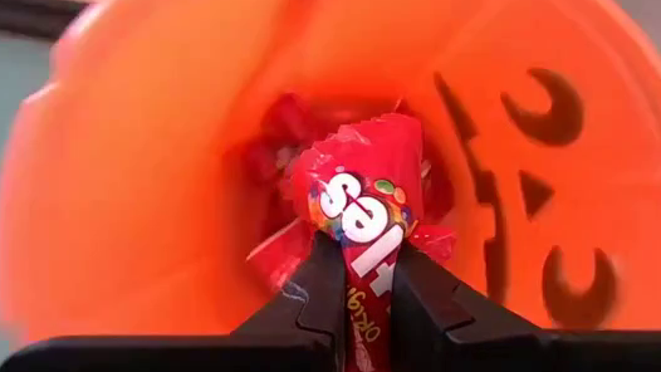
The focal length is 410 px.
Prompt: How far from the camera would you say the spot at pixel column 551, row 165 is?
Response: 6.2 inches

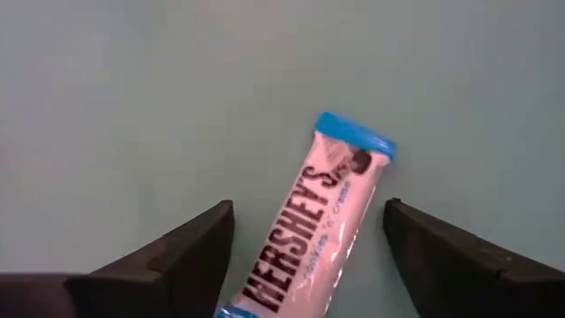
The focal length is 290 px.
Prompt: How far from the camera would you say the spot at pixel column 375, row 146 is?
Response: 4.2 inches

